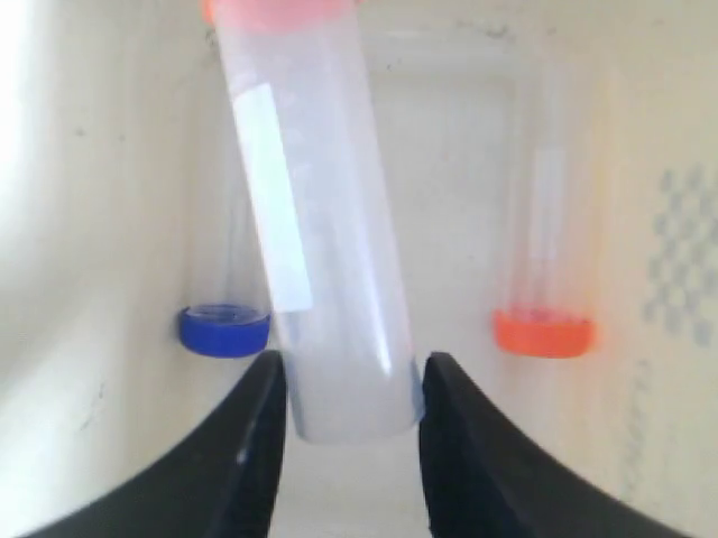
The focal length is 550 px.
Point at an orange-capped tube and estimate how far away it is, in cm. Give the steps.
Position in the image: (327, 224)
Edges: (255, 227), (387, 200)
Size in pixels = √((387 − 255)² + (227 − 200)²) = 135 px
Real size ≈ 2.8 cm
Depth = focal length × real size ÷ size in pixels = 550 × 2.8 ÷ 135 = 11.4 cm
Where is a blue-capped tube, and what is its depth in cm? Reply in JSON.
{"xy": [226, 327], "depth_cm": 20.4}
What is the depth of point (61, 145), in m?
0.14
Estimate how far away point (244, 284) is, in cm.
22.8
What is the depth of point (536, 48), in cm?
20.2
